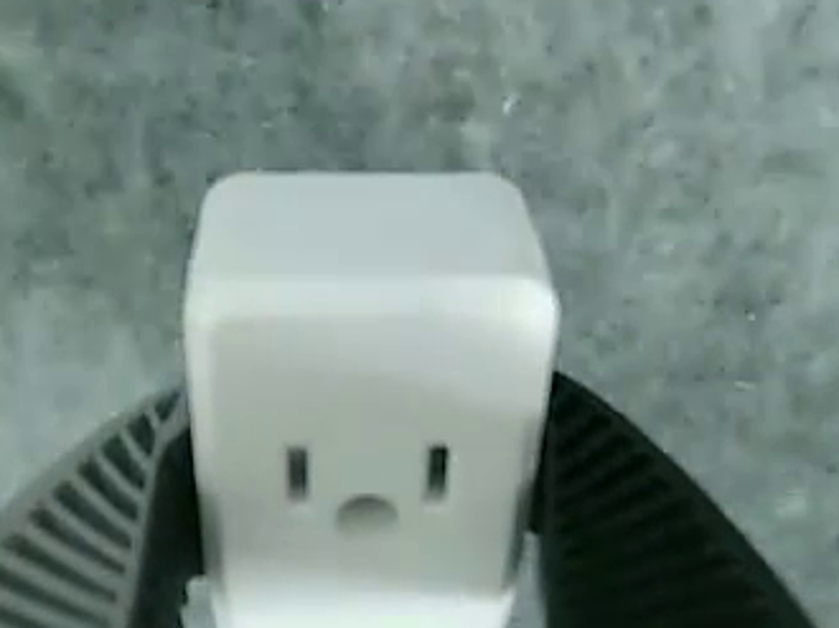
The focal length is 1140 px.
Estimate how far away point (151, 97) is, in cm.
13.6
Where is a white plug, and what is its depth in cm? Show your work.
Location: (369, 311)
Edges: (194, 441), (540, 441)
Span in pixels = 540 - 194 = 346 px
Physical span ~ 3.2 cm
Distance = focal length * physical span / span in pixels = 1140 * 3.2 / 346 = 10.5 cm
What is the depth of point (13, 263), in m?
0.144
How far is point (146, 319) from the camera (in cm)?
14.8
